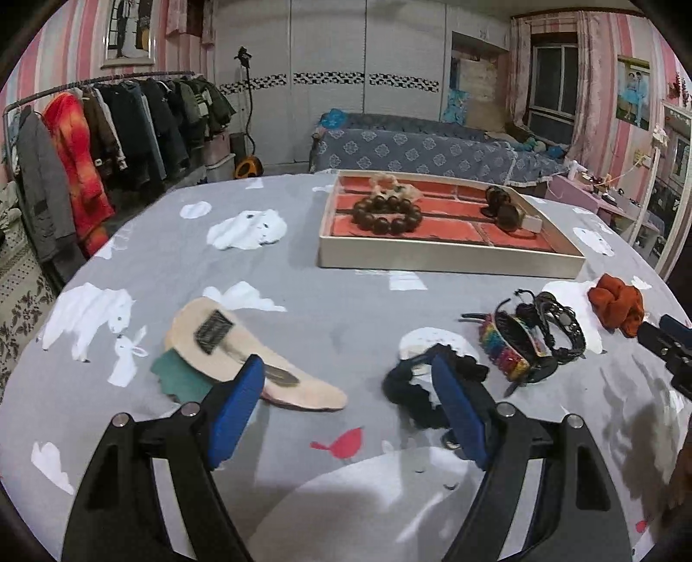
1. Give me the depth of point (x=320, y=440). Use cm.
13.7
2. What's the camera's distance to point (x=271, y=387)? Use cm.
15.2
3. Is point (x=345, y=185) less than 100 cm away from where the picture was taken? Return a boolean.
true
4. Looking at this photo, what's the depth of point (x=383, y=181)? Use cm.
40.9
5. Which would the camera see as farther away: point (x=421, y=325) or point (x=467, y=490)?
point (x=421, y=325)
6. From this vantage point, how far off is point (x=404, y=340)? Use cm.
19.9
